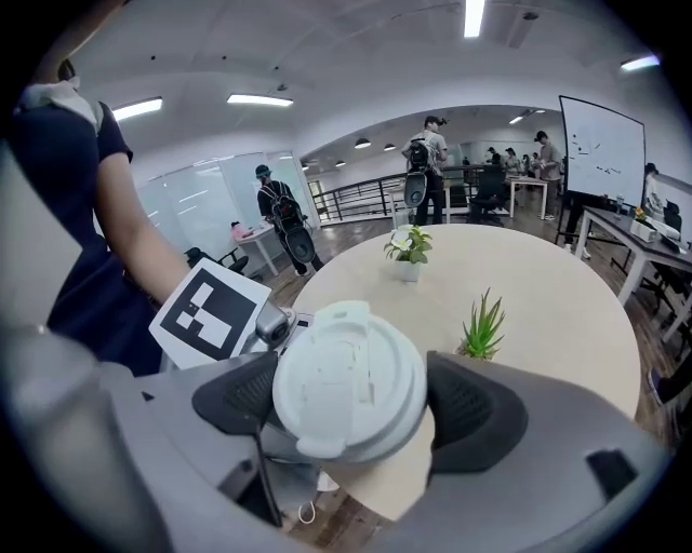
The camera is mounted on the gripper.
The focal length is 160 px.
Could you tell me how far apart the white lid seen at x=346, y=392 and pixel x=340, y=239 really are in m?
3.35 metres

the camera and the white lid seen at x=346, y=392 less than 0.082 metres apart?
Yes

closer to camera: pixel x=340, y=239 or pixel x=418, y=346?
Pixel x=418, y=346

Verify: pixel x=350, y=193 has smaller depth from the camera than pixel x=356, y=292.
No

Of pixel x=346, y=161 and pixel x=381, y=223, which is a longer way from the camera?
Pixel x=346, y=161

Need depth of pixel x=278, y=253 from the camera. Use m.
3.54 metres

